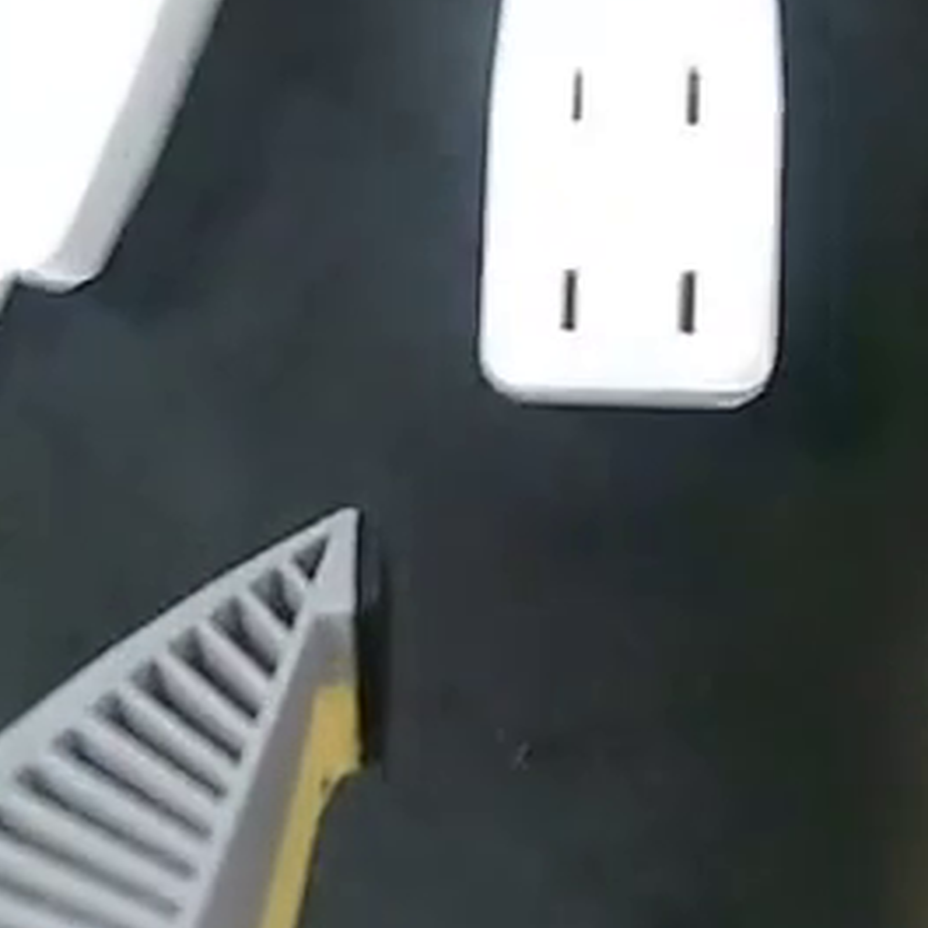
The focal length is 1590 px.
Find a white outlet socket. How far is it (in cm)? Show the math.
Pixel: (632, 159)
Edges: (488, 142), (782, 150)
Apparent span = sqrt((782 - 488)^2 + (150 - 142)^2) = 294 px
Real span ≈ 3.0 cm
Distance = focal length * real span / apparent span = 1590 * 3.0 / 294 = 16.2 cm
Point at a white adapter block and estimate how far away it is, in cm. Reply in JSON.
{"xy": [22, 57], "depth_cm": 16.7}
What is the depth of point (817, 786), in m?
0.170
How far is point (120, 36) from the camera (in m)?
0.170
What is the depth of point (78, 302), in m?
0.183
